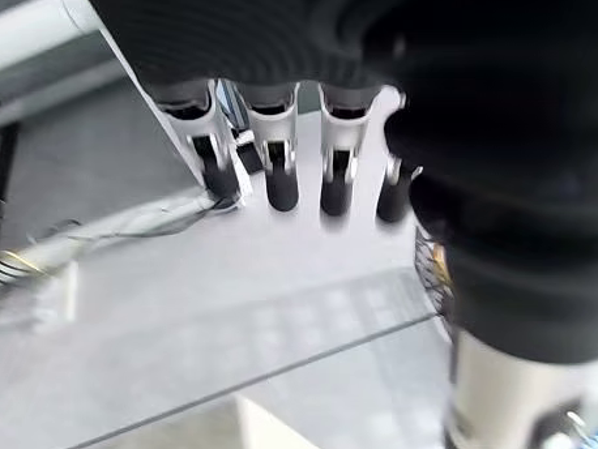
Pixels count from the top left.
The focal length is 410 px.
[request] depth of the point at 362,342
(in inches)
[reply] 26.6
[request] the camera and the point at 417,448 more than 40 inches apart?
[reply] No.
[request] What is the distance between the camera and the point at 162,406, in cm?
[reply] 67.4
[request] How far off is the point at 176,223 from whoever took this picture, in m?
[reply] 0.865
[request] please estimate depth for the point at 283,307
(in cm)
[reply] 74.8
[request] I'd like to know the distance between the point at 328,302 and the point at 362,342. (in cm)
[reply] 10.2
